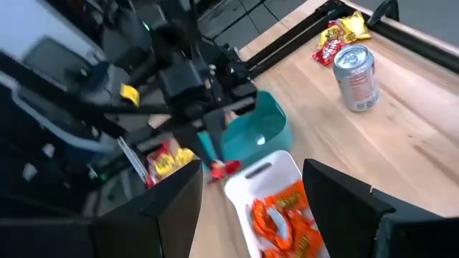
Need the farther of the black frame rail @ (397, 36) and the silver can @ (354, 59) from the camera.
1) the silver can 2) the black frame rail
2

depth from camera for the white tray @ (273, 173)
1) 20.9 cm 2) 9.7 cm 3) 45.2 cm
3

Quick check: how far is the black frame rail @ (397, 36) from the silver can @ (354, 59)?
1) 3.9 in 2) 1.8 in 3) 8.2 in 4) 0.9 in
3

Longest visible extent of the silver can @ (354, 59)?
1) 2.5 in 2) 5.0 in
2

